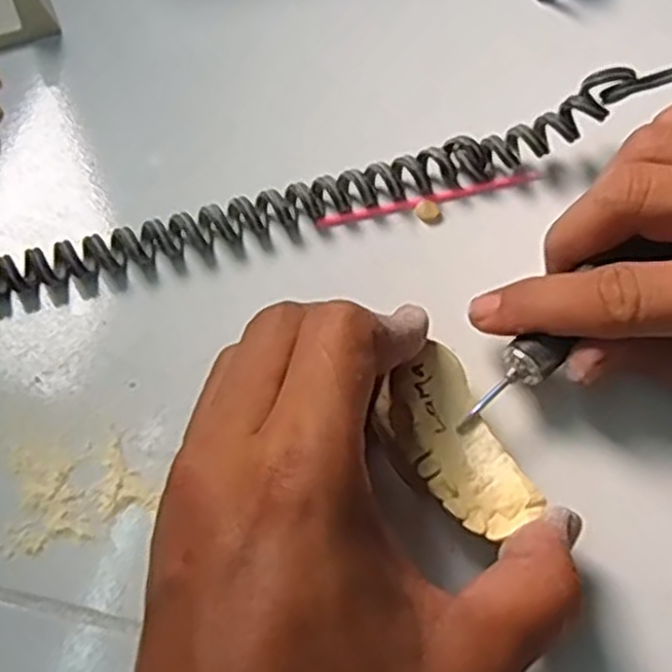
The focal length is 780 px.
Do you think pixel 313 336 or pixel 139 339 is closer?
pixel 313 336

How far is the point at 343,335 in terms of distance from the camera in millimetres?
212

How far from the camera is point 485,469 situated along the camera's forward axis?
250mm

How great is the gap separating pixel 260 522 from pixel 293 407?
0.029 meters

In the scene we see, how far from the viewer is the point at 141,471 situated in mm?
260

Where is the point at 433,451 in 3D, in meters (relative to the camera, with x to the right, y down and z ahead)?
(0.030, 0.036, 0.250)

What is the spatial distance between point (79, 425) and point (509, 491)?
0.468 ft

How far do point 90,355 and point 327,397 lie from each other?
0.116 meters

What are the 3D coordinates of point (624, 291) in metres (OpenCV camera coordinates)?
(0.087, -0.014, 0.241)

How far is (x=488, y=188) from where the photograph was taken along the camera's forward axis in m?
0.317

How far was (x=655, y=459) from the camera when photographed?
0.273 metres

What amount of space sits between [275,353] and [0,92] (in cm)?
20.1

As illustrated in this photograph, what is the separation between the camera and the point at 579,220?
26.1cm

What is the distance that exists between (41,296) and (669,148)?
0.225 metres

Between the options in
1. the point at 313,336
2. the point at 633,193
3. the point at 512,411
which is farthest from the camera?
the point at 512,411

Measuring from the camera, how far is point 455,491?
24.6cm

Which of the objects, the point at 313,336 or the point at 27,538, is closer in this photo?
the point at 313,336

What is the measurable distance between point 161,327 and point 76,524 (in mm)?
75

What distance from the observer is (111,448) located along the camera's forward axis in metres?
0.263

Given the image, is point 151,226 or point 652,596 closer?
point 652,596

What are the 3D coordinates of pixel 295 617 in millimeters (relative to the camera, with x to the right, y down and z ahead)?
(-9, 62, 179)

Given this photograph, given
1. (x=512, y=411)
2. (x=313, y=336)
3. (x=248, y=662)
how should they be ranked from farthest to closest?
(x=512, y=411) → (x=313, y=336) → (x=248, y=662)

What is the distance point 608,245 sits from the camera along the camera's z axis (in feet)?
0.850
